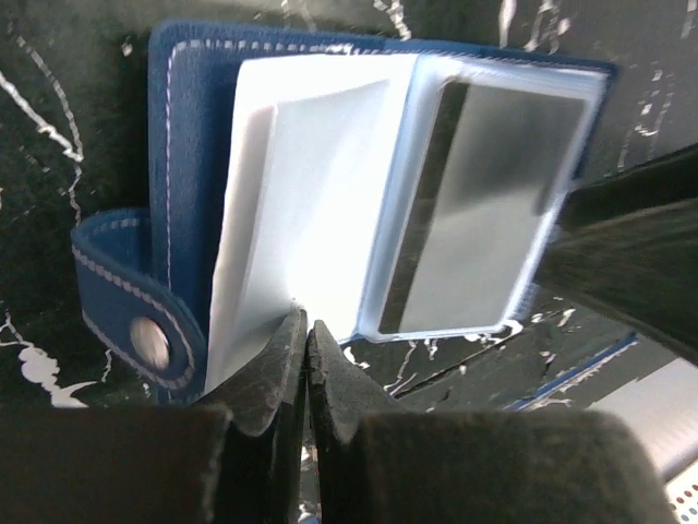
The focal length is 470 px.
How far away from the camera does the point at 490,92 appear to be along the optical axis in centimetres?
14.1

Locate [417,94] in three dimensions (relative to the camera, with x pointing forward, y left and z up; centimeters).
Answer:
(13.3, -1.9, 4.6)

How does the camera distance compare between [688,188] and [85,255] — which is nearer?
[85,255]

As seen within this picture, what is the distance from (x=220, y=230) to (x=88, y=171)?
0.034m

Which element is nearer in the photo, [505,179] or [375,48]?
[375,48]

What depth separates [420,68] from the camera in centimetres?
12.9

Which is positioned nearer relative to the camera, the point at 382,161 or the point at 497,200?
the point at 382,161

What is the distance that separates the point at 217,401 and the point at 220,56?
0.242 ft

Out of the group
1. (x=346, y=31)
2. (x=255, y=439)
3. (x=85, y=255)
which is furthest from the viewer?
(x=346, y=31)

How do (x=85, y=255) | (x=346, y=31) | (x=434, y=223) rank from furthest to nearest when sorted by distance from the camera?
(x=434, y=223)
(x=346, y=31)
(x=85, y=255)

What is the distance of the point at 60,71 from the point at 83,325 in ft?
0.216

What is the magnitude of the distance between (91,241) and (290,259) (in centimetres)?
5.3

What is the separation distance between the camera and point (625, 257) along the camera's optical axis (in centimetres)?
11.8

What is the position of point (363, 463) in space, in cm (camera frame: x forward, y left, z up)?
(4.0, -0.1, -1.7)

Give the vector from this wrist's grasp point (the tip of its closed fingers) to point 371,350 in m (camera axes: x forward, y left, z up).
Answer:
(0.045, -0.023, -0.017)

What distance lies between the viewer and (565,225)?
163mm

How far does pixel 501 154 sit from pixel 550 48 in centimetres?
4.1

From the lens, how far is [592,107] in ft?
0.523

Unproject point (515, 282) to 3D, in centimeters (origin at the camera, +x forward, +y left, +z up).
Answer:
(19.1, -6.5, -0.8)

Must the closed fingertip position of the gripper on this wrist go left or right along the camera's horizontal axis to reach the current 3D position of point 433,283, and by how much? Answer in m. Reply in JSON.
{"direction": "right", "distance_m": 0.044}

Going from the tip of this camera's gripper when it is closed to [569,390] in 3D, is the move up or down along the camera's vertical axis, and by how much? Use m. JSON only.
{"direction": "down", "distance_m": 0.066}

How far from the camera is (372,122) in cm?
13.0

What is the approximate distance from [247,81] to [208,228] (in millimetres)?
38

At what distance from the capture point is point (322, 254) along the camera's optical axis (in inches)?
5.67

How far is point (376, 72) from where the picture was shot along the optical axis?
4.82 inches

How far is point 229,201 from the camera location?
11.5cm

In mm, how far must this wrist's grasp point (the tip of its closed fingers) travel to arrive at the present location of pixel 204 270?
38
